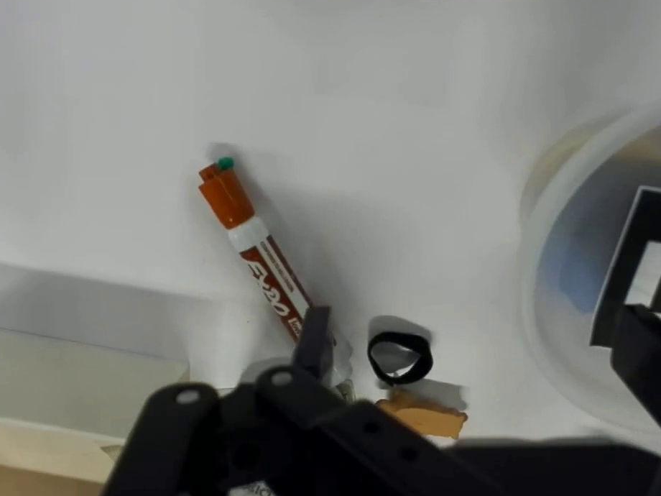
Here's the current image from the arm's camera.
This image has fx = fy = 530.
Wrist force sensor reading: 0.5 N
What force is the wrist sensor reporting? The wrist sensor is reporting 0.5 N.
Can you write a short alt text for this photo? An Expo marker, a black ring and a round translucent container lie on a white surface, with black robot parts in front.
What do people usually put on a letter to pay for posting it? A postage stamp
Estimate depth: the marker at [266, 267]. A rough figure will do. Approximately 25 centimetres.
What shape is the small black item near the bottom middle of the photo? It is shaped like a ring, with an open middle.
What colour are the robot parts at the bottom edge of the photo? Black
